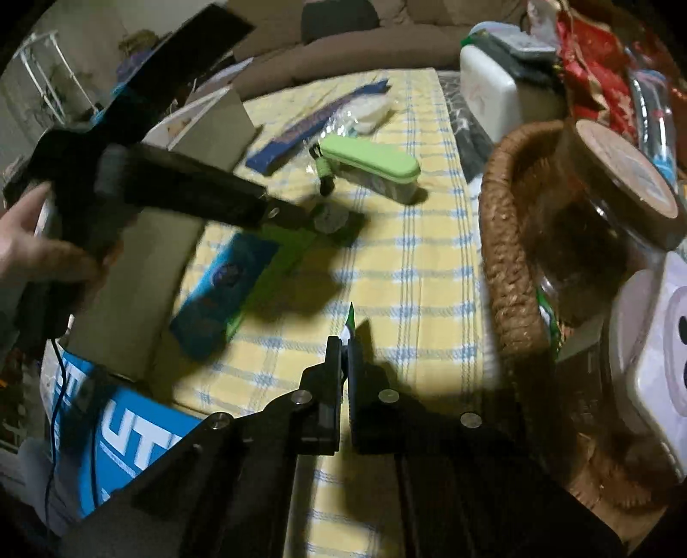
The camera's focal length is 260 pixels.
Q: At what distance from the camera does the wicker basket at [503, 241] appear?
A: 10.7 cm.
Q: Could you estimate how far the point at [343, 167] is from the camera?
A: 25.6 cm.
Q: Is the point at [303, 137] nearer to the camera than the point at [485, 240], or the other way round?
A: The point at [485, 240].
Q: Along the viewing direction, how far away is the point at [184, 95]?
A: 99.2 cm.
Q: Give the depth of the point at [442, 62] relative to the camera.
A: 68.2 cm.
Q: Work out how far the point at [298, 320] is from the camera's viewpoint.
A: 20.2 cm.
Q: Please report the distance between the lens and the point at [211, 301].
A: 23.1 cm.
